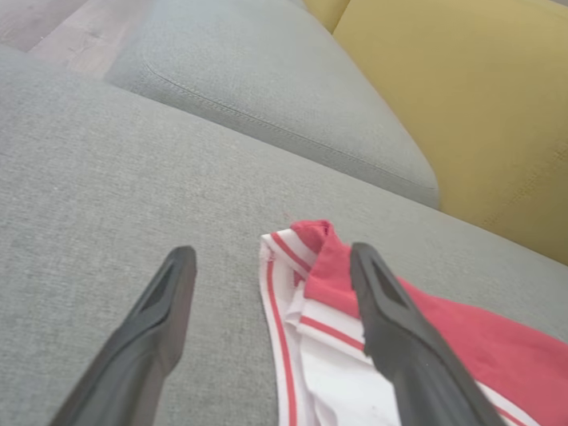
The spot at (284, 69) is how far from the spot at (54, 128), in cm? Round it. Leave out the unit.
45
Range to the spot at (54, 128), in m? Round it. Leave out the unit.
0.24
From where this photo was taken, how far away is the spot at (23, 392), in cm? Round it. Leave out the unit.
13
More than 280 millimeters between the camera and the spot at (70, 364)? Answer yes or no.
no
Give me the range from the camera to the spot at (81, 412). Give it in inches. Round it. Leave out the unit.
2
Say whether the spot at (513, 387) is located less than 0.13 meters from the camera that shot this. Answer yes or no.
no
